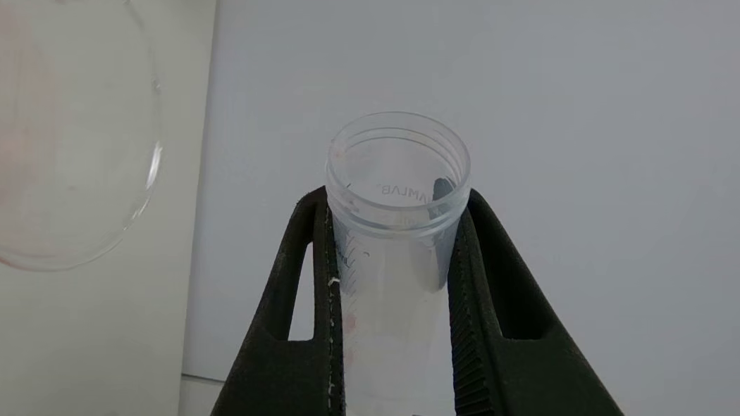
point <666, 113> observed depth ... 34 centimeters
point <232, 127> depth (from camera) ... 39 centimeters
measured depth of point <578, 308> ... 35 centimeters
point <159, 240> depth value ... 33 centimeters
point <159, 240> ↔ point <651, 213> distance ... 36 centimeters
